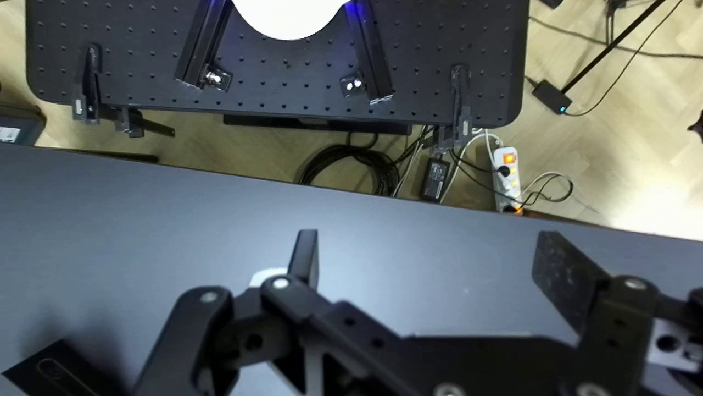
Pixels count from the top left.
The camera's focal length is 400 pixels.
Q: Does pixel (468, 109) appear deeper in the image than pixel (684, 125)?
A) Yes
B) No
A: B) No
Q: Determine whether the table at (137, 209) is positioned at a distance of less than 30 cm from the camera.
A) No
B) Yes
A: A) No
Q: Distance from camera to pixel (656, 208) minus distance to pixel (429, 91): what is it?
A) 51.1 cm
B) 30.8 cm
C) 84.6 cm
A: C) 84.6 cm
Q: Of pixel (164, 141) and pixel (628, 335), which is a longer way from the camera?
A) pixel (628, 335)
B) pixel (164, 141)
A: B) pixel (164, 141)
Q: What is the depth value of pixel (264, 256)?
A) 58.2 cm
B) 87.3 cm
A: A) 58.2 cm
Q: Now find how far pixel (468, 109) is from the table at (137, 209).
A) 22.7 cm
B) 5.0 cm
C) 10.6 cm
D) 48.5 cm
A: D) 48.5 cm
